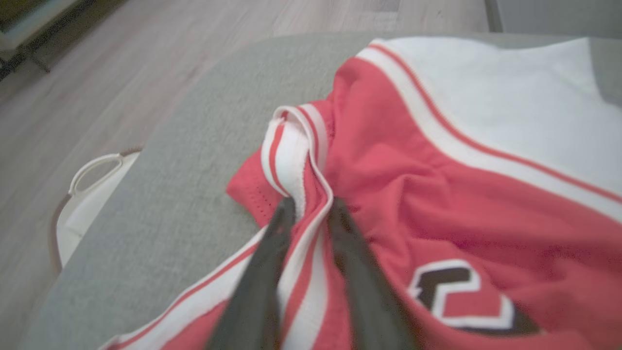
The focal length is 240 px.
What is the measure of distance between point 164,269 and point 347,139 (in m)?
0.115

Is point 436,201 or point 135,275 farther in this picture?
point 135,275

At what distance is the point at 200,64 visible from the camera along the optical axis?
892 millimetres

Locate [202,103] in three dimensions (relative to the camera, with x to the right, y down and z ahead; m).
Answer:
(-0.088, -0.066, 0.192)

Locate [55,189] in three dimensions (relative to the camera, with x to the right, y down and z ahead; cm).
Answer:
(-78.7, 1.4, 69.4)

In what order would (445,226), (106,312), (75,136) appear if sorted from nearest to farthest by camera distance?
1. (445,226)
2. (106,312)
3. (75,136)

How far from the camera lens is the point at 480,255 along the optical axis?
3.41 inches

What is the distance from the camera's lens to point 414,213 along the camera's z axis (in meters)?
0.094

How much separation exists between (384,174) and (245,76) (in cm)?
15.8

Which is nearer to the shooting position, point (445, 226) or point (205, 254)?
point (445, 226)

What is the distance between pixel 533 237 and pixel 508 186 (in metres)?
0.021

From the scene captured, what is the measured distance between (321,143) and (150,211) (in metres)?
0.115

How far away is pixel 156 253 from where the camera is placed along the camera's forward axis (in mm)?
129

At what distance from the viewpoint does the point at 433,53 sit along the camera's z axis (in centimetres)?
14.5

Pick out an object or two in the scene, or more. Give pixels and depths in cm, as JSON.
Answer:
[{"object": "garment", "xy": [437, 184], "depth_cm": 9.8}]

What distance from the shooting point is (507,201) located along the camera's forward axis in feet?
0.295

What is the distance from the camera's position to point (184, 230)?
0.435 ft

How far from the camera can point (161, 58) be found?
965 mm
